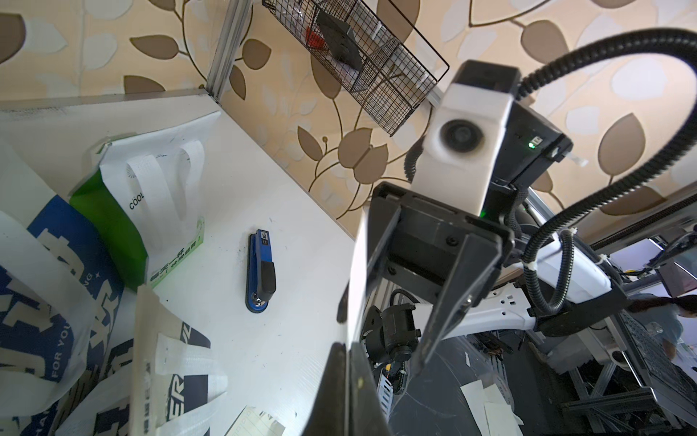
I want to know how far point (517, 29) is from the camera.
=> about 18.5 in
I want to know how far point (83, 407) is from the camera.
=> about 8.0 in
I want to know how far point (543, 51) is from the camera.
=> about 18.5 in
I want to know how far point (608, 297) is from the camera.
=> about 13.9 in
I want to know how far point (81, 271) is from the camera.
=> about 9.4 in
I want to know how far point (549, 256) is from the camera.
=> about 12.0 in
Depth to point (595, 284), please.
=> about 13.7 in
